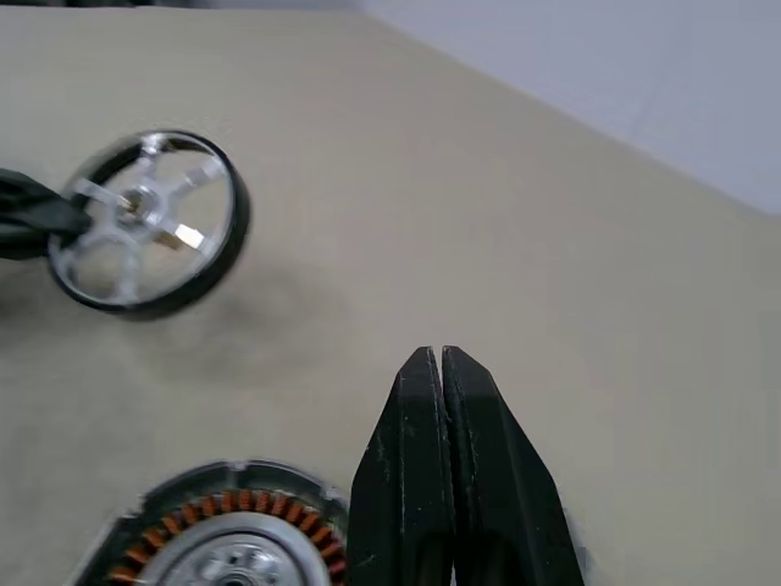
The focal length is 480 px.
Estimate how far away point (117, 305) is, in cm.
18.4
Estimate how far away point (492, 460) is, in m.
0.067
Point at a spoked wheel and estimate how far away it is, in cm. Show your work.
Pixel: (164, 195)
Edges: (125, 314), (180, 131)
Apparent size = sqrt((180 - 125)^2 + (314 - 131)^2) = 191 px
Physical size ≈ 8.1 cm
Depth = focal length * physical size / apparent size = 480 * 8.1 / 191 = 20.4 cm
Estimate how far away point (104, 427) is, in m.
0.192
